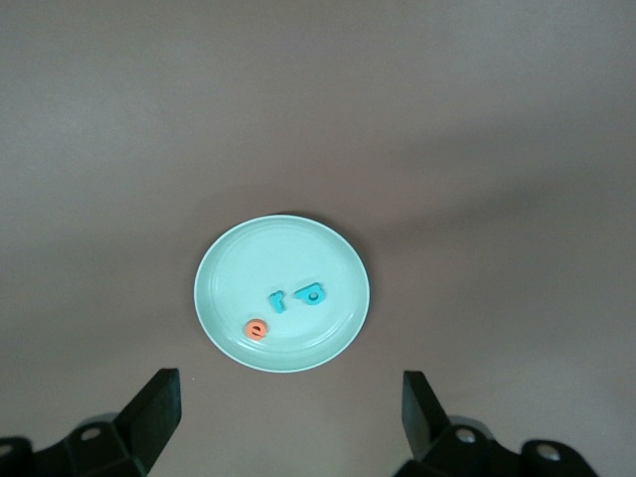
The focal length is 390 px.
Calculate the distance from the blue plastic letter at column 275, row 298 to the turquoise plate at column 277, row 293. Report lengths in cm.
0.7 cm

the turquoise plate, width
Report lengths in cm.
19.8 cm

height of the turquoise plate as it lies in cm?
1.7 cm

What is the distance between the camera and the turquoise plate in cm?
45.0 cm

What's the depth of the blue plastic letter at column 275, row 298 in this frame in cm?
45.1 cm

